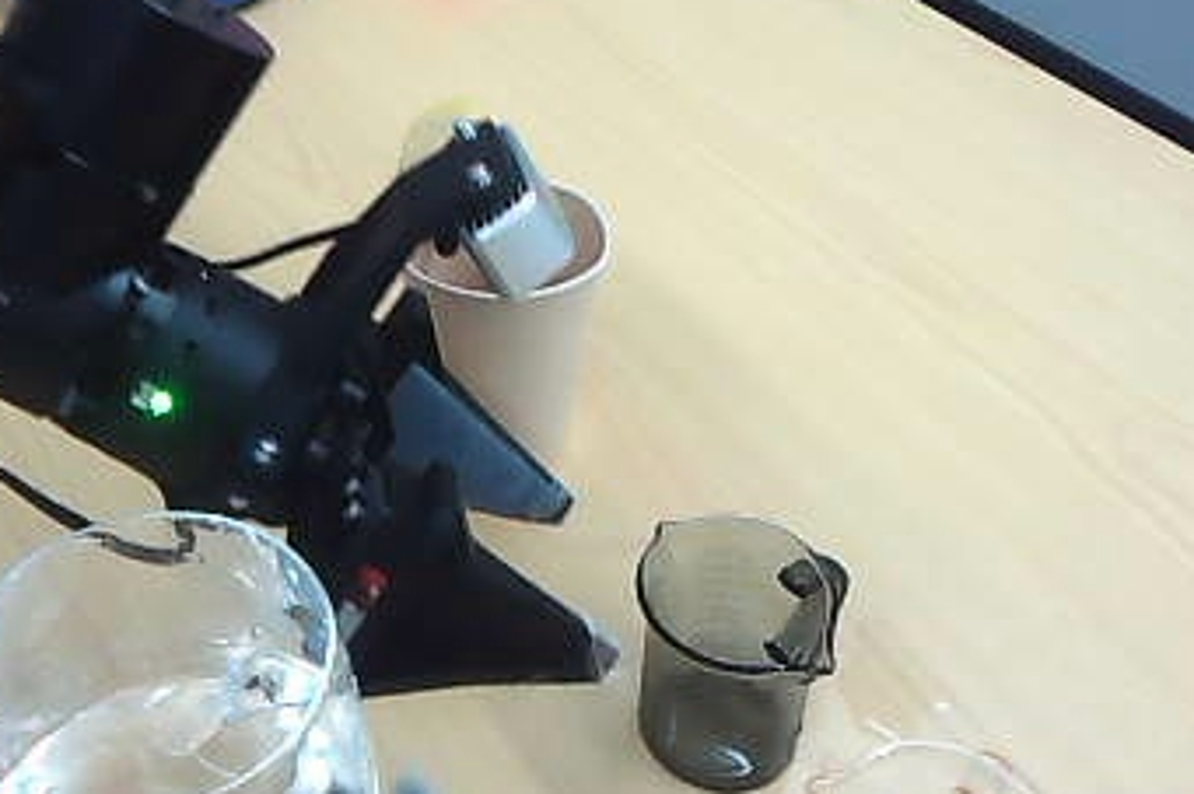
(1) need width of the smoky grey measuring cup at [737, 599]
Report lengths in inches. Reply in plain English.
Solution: Edge to edge, the smoky grey measuring cup at [737, 599] spans 2.1 inches.
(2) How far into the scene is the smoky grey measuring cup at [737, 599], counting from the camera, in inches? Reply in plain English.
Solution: Looking through the camera, the smoky grey measuring cup at [737, 599] is about 18.9 inches away.
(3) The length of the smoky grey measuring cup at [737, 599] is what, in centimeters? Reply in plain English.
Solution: Measured along its longest side, the smoky grey measuring cup at [737, 599] is about 7.8 centimeters.
